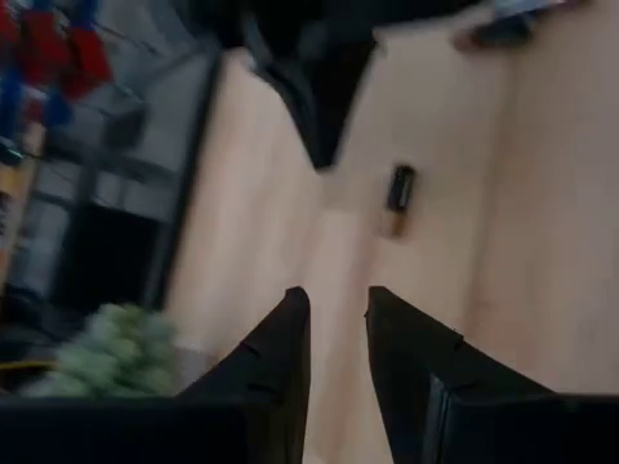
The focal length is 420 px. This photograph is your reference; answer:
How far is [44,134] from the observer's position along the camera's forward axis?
2292 mm

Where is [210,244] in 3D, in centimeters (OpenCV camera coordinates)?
(-11.1, 1.4, 46.6)

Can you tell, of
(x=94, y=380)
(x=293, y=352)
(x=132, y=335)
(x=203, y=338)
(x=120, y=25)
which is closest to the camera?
(x=293, y=352)

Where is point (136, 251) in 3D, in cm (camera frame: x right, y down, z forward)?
(-102.4, 11.8, 241.7)

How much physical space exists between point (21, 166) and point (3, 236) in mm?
398

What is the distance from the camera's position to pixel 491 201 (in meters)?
0.236

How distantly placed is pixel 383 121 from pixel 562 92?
11.9 cm

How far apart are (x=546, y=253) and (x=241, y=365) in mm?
192

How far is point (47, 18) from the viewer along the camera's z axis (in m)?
3.083

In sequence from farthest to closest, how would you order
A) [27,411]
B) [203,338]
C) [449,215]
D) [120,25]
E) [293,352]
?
[120,25]
[203,338]
[449,215]
[293,352]
[27,411]

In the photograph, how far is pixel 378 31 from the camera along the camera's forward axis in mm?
162

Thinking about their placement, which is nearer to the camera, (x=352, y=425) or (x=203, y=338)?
(x=352, y=425)

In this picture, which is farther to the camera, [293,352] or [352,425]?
[352,425]

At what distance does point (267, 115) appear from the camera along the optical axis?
441mm

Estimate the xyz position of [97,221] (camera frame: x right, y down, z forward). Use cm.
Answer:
(-118.6, -6.1, 227.7)

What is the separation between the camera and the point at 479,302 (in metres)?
0.228

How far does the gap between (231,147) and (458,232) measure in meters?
0.313

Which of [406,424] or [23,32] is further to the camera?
[23,32]

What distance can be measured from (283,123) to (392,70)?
13.1 cm

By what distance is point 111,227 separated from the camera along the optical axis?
7.631 feet

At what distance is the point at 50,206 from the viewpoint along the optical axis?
8.105 ft

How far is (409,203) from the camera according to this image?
27.8cm

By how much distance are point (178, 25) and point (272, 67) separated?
0.059 metres
